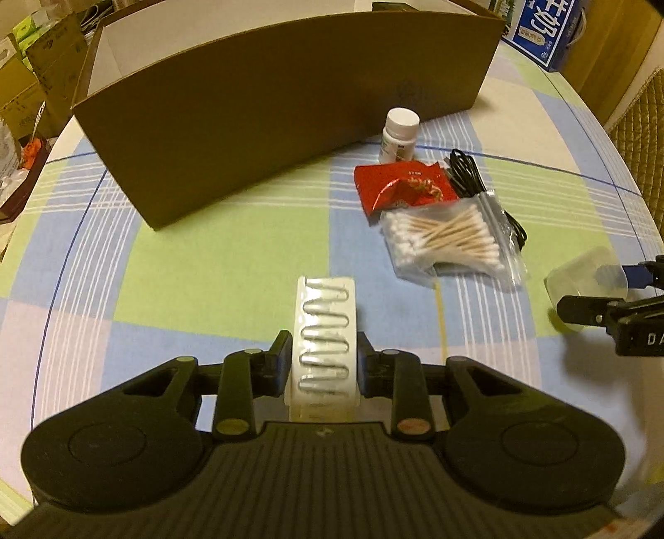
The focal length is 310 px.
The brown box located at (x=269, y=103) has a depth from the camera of 17.2 centimetres.
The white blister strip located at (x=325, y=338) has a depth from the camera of 12.9 centimetres.
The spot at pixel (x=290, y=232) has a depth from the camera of 21.0 centimetres.
